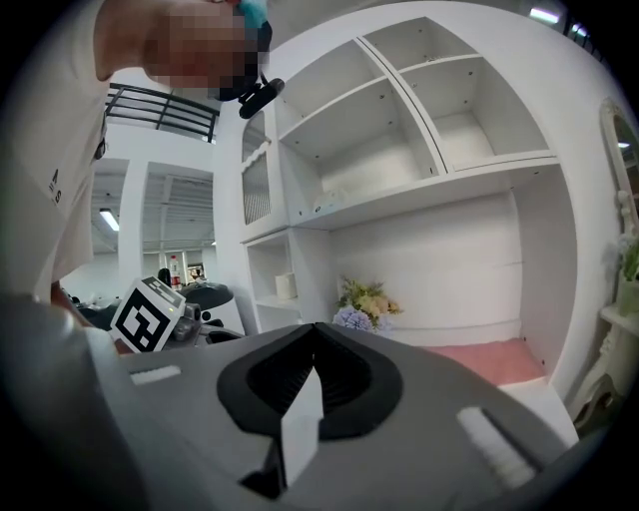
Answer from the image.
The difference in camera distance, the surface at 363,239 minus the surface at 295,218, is 12 centimetres.
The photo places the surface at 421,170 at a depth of 40 centimetres.
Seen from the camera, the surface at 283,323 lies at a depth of 69 centimetres.
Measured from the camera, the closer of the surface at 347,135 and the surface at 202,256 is the surface at 347,135.
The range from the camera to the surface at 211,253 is 458 centimetres.
